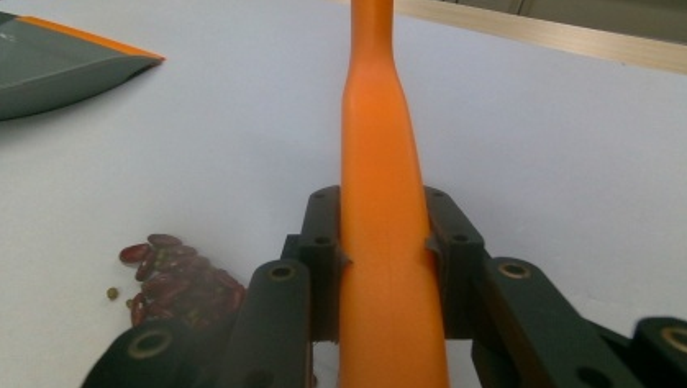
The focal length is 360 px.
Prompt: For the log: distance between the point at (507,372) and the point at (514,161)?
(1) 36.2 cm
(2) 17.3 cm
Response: (2)

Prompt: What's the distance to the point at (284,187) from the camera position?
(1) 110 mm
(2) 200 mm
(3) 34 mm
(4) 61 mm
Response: (2)

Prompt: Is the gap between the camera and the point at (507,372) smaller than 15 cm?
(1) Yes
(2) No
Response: (1)

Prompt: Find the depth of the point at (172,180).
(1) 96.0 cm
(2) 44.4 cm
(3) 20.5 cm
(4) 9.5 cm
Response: (3)

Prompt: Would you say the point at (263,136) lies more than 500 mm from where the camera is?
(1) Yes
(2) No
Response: (2)

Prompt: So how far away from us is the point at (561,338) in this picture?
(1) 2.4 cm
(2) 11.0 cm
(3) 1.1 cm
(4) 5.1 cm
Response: (4)

